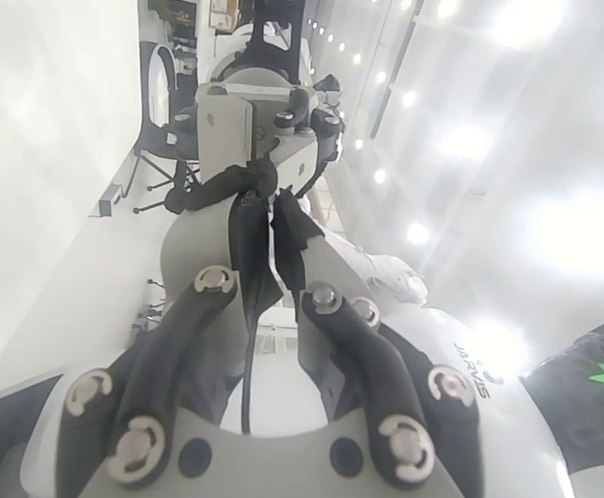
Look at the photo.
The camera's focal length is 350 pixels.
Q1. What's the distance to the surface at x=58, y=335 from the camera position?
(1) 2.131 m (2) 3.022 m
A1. 1

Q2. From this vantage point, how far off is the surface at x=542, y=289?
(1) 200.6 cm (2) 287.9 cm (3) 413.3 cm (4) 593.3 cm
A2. 3

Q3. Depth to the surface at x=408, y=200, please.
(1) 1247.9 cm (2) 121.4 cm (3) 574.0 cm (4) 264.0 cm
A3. 3

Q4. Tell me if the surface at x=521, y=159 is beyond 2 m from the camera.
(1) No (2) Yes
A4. 2

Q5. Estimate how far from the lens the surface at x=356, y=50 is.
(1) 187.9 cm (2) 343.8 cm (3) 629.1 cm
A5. 3

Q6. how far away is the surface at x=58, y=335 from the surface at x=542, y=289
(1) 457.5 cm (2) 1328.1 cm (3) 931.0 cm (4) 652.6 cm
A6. 1

